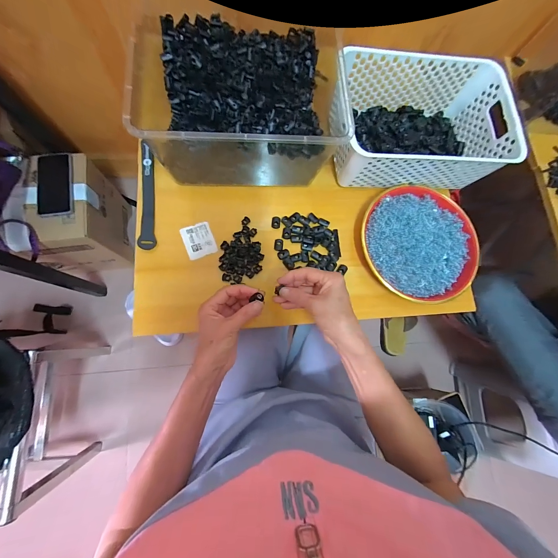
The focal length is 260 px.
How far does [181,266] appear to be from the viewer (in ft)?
1.463

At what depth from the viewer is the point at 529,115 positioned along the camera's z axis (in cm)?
59.2

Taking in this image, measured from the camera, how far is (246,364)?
47.4 centimetres

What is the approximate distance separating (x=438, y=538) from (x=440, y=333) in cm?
95.5

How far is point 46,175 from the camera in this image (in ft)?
2.122

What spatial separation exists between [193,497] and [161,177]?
0.461 metres

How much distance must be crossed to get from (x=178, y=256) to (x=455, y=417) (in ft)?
2.723

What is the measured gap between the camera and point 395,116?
0.520 metres

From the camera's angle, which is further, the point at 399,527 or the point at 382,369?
the point at 382,369

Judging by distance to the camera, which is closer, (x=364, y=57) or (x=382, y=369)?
(x=382, y=369)

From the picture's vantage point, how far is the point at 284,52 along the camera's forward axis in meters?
0.463

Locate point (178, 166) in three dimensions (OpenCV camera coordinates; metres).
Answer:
(-0.163, -0.182, 0.423)

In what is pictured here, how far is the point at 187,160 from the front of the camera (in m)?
0.428

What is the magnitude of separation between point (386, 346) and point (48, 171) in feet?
3.689

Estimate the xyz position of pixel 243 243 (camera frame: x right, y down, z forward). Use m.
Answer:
(-0.061, -0.061, 0.448)

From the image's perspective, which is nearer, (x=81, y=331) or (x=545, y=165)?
(x=545, y=165)

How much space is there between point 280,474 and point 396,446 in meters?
0.164

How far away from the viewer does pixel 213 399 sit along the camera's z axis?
1.108ft

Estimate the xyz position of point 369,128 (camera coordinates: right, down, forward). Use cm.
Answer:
(17.6, -29.0, 50.4)

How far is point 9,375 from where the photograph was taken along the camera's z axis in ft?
1.725

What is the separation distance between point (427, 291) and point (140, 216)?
0.513 meters

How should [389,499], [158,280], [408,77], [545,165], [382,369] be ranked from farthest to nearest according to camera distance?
[545,165] > [408,77] > [158,280] > [382,369] > [389,499]

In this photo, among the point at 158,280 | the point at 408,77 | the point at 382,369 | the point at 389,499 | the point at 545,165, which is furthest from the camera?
the point at 545,165
